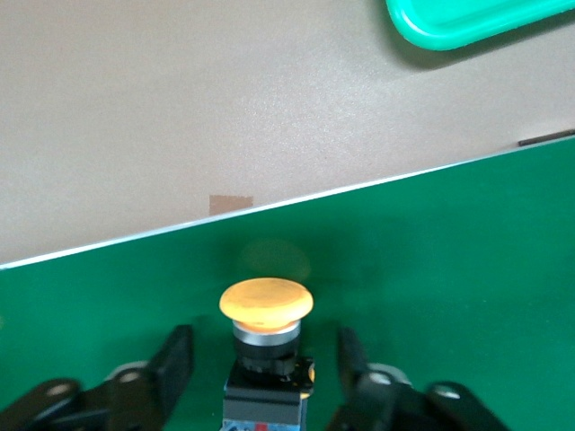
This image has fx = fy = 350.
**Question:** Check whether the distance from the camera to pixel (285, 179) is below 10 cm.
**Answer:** No

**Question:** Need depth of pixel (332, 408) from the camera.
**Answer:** 16.4 cm

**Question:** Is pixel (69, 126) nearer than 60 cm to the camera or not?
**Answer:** Yes

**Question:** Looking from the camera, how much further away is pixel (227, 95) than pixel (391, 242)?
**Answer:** 6.9 cm

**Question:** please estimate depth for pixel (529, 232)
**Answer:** 15.2 cm

